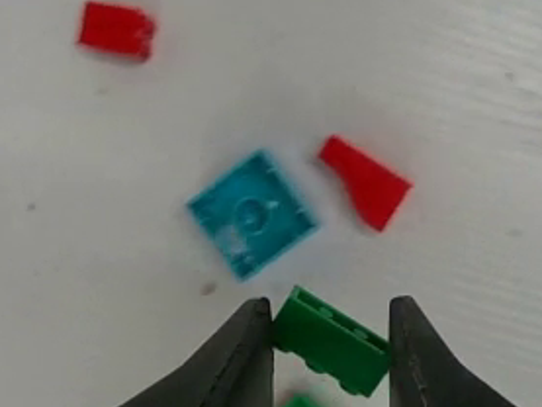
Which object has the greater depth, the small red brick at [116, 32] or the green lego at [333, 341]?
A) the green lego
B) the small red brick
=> B)
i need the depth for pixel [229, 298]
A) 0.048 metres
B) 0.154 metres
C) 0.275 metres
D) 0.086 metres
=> C)
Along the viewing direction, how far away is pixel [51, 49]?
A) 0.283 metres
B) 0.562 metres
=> A)
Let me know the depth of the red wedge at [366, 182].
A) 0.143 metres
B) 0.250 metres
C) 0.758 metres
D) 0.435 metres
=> B)
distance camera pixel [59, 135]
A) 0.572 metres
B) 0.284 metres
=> B)
